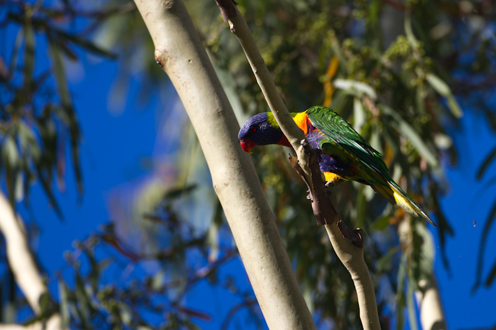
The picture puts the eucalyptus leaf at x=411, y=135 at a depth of 42.6 inches.
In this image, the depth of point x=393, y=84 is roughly 48.3 inches.
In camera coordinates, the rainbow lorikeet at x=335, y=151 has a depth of 34.2 inches.
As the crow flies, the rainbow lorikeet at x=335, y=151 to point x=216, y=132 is 6.4 inches.
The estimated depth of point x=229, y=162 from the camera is 30.5 inches.
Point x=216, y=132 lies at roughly 30.8 inches from the camera.
